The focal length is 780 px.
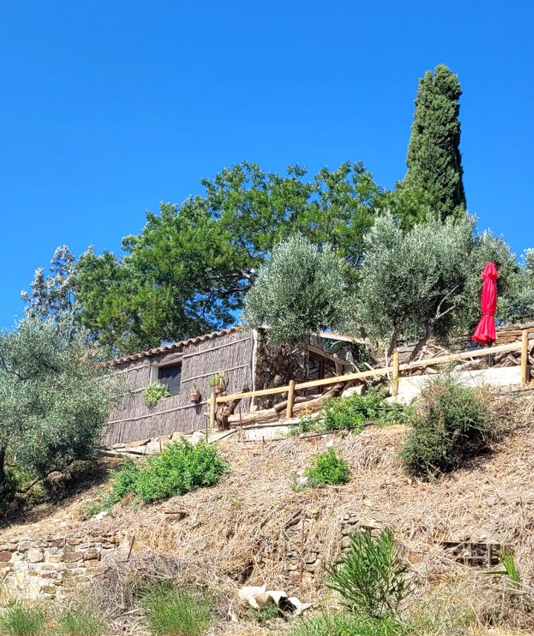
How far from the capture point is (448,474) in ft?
42.1

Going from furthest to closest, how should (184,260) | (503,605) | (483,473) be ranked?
(184,260), (483,473), (503,605)

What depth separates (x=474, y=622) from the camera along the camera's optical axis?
28.1ft

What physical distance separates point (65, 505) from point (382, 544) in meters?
10.4

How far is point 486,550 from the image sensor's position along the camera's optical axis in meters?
10.4

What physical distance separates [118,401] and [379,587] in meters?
12.2

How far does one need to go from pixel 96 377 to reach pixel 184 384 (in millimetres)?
3073

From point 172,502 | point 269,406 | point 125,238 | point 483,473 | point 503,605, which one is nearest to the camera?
point 503,605

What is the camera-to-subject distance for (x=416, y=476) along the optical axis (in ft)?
42.8

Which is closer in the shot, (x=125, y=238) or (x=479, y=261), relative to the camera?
(x=479, y=261)

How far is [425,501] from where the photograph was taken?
12081 mm

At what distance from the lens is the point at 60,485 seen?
60.9 feet

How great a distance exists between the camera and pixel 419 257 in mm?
20420

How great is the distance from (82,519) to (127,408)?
24.8 ft

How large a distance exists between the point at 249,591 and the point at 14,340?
11345 millimetres

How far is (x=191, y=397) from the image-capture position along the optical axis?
21.8 m

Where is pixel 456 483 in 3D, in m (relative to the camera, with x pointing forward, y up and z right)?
(12.44, -2.63, 3.01)

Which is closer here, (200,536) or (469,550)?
(469,550)

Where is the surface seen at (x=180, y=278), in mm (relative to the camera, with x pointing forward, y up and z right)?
(28909, 1477, -3198)

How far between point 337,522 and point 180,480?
436 cm

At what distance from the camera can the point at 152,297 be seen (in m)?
28.7

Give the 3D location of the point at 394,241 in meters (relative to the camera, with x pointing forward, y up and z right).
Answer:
(21.02, 2.06, 3.45)

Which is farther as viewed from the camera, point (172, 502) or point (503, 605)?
point (172, 502)
